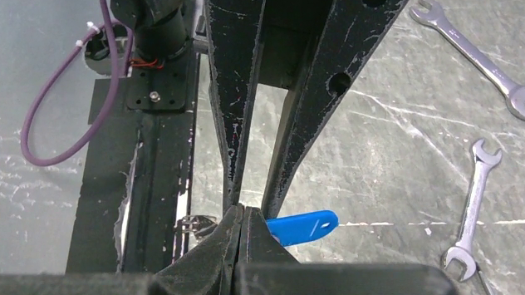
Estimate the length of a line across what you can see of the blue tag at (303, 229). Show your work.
True span: about 1.5 cm
Opposite edges: (301, 213), (306, 242)
Span in pixels = sqrt((306 - 301)^2 + (242 - 213)^2) = 29 px
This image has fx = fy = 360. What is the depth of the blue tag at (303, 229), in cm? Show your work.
Depth = focal length * true span / span in pixels = 360 * 1.5 / 29 = 18.6 cm
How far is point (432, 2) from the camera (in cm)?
51.1
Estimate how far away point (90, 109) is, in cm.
43.2
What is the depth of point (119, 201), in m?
0.387
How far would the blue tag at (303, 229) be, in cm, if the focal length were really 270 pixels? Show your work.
Depth = focal length * true span / span in pixels = 270 * 1.5 / 29 = 14.0 cm
